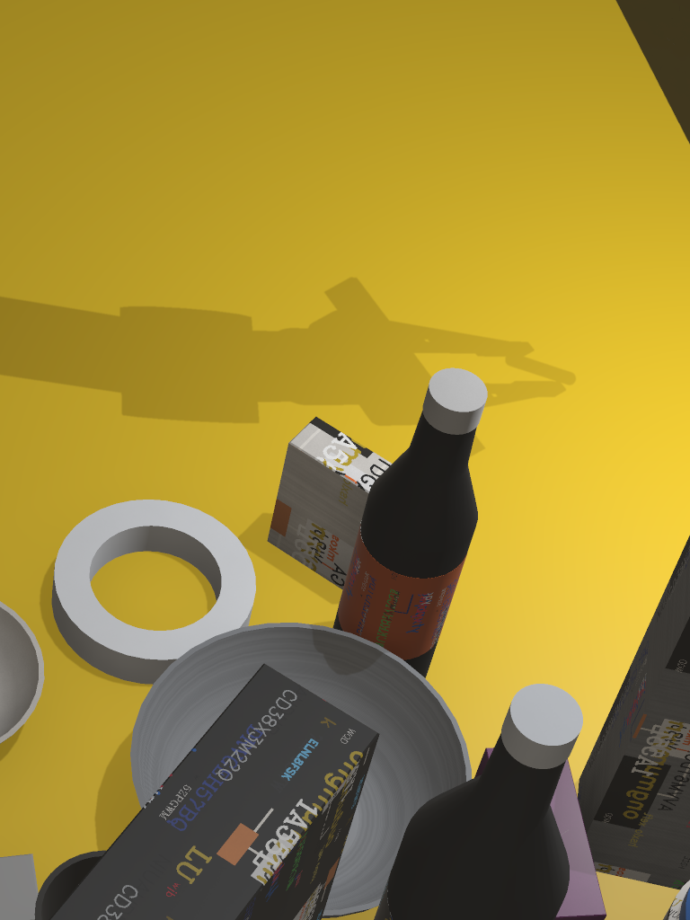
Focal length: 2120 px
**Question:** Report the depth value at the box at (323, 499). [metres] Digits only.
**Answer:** 1.22

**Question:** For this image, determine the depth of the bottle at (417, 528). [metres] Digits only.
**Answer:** 1.11

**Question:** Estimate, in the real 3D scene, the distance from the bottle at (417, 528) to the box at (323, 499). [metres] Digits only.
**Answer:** 0.13

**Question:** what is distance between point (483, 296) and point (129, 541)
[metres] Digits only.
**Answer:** 0.34

